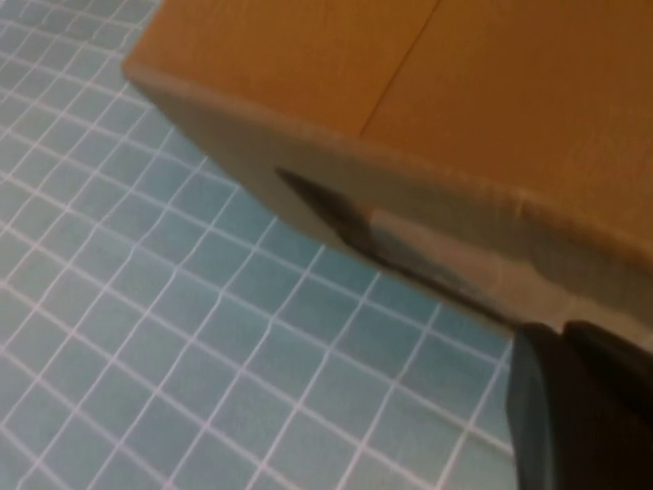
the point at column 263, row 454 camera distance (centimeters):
38
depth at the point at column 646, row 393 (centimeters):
9
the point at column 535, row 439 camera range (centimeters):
10
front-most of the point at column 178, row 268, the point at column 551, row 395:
point at column 551, row 395
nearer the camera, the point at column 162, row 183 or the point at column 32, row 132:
point at column 162, row 183
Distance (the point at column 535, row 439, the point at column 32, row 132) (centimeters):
64
